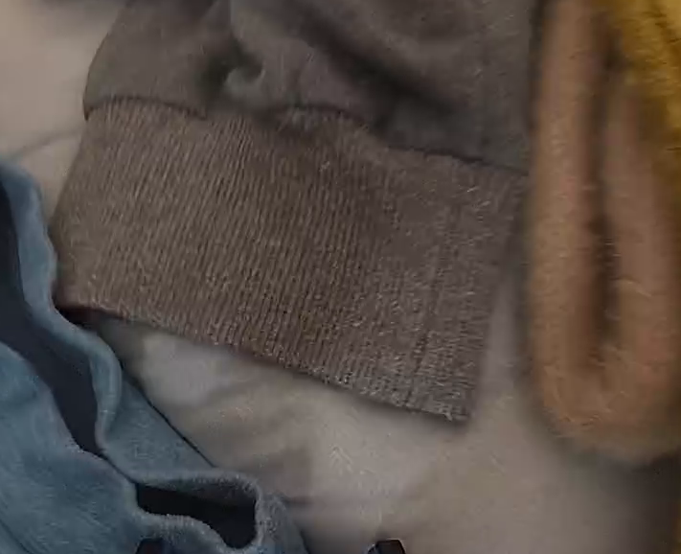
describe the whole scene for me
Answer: A grey-brown garment with a wide ribbed band lies across the middle of a pale, wrinkled cloth surface. Blue fabric with wavy, folded edges is at the lower left, and a fuzzy tan folded piece is on the right with some mustard yellow fabric at the top right corner. Two small dark tips, probably the gripper's, poke in at the bottom edge.
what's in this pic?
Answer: A close-up of several pieces of soft fabric on a pale cloth surface, with a grey-brown garment's ribbed band in the middle.
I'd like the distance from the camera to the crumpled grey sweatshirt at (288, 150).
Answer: About 12.5 centimetres.
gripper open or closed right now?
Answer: Looks open, dark tips are apart
